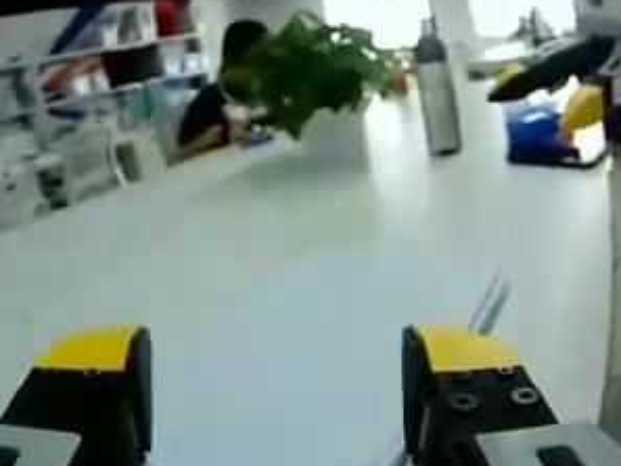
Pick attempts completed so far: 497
Q1. Range to the point at column 442, row 99 in centimetres?
A1. 80.3

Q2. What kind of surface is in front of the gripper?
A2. It is a large, smooth white tabletop.

Q3. Identify whichever of the spot at column 435, row 176 and the spot at column 557, row 241 lies farther from the camera.
A3. spot at column 435, row 176

Q4. Estimate depth: the potted plant at column 312, row 84. Give it in centimetres.
A4. 83.7

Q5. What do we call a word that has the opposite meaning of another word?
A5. It is called an antonym.

Q6. The spot at column 435, row 176 is how far from the point at column 442, row 99 in centimetres?
A6. 17.8

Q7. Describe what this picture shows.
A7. Two black and yellow gripper fingers reach over a white table with a leafy green plant and a grey bottle-like object on it, while a dark-haired person sits near shelves in the background.

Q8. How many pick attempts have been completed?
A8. So far, 497 pick attempts have been completed.

